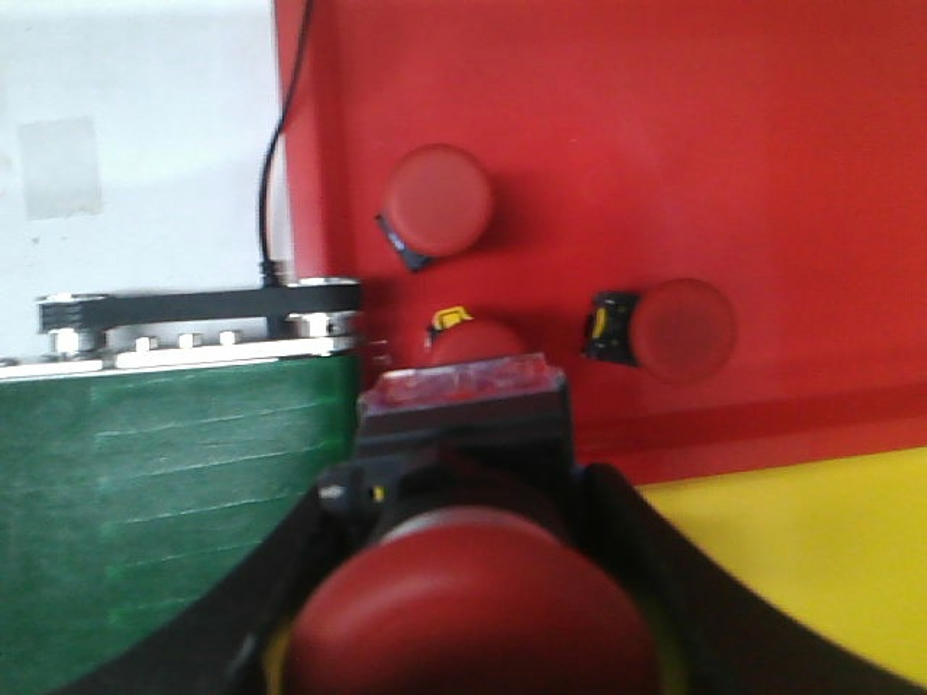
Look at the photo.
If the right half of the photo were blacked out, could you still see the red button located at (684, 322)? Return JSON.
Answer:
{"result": "no"}
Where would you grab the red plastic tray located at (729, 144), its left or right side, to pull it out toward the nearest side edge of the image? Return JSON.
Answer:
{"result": "right"}
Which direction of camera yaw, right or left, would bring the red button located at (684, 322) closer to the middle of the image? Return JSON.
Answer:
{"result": "right"}
